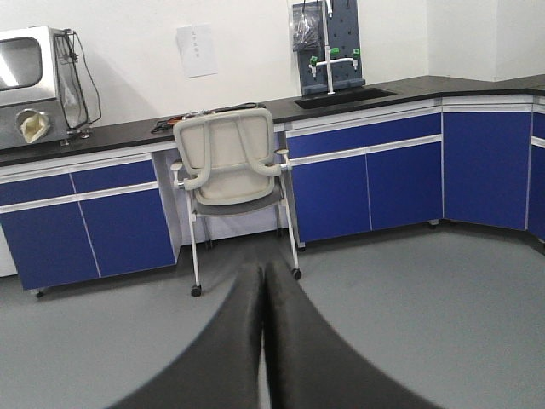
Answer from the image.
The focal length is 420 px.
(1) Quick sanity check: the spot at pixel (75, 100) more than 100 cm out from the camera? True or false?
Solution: true
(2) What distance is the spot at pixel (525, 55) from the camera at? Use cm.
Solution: Somewhere near 206.0 cm.
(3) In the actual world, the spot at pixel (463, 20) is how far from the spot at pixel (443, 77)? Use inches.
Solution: About 13.3 in apart.
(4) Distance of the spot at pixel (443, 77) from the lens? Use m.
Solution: It's 2.485 m away.
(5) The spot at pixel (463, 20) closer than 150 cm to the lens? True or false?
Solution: false
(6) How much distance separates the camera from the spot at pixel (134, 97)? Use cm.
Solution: About 257.4 cm from the camera.
